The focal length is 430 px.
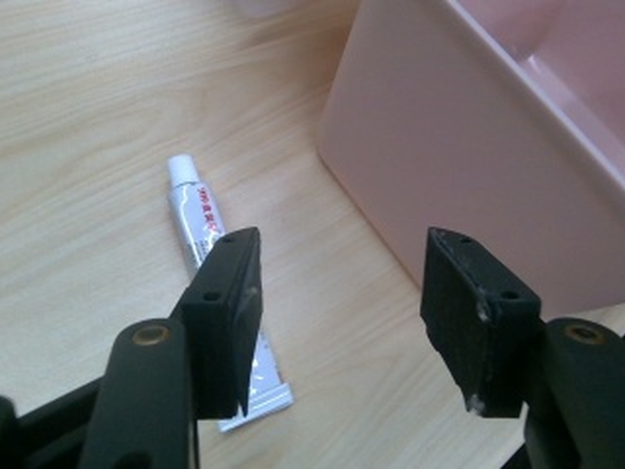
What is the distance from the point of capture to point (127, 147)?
0.730 feet

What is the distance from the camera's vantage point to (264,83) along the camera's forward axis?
10.17 inches

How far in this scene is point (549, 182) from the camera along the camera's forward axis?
0.131 meters

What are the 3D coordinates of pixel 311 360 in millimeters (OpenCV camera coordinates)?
(-1, 61, 206)

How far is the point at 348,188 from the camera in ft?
0.770

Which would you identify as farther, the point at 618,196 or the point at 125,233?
the point at 125,233

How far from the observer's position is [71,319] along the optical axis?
18.7cm

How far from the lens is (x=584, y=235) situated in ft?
0.427

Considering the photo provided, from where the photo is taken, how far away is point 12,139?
0.687ft

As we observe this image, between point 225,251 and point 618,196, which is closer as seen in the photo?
point 225,251

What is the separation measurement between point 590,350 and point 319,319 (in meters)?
0.157

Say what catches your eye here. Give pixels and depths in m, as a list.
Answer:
- box wall [475, 137]: 0.146 m
- tube [192, 213]: 0.199 m

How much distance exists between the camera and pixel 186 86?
24.4cm

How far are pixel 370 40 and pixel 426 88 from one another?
31 millimetres

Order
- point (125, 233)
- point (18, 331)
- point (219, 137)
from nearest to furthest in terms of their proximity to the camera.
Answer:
1. point (18, 331)
2. point (125, 233)
3. point (219, 137)

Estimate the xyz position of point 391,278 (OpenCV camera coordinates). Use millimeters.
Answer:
(43, 24, 231)

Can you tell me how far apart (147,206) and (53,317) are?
6.7cm

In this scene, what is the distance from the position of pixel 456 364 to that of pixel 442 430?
147mm
